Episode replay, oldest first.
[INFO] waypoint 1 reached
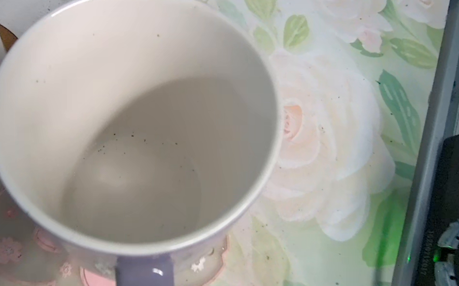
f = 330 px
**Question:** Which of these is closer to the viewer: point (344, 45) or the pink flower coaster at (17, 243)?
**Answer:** The pink flower coaster at (17, 243).

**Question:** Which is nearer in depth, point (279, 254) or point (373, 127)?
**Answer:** Point (279, 254).

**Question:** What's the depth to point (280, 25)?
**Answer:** 301 millimeters.

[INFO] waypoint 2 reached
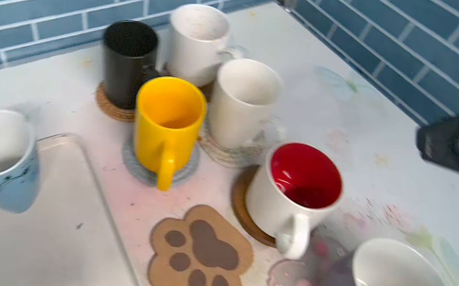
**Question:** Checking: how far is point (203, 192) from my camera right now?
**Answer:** 450 millimeters.

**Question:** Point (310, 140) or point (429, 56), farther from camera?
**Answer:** Point (429, 56).

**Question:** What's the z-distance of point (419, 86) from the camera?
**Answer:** 702 millimeters.

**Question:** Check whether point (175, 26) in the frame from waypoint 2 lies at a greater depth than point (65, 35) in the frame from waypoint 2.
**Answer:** No.

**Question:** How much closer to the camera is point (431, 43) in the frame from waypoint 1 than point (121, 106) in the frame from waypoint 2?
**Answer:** 123 millimeters.

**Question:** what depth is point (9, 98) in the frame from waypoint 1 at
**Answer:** 82 millimeters.

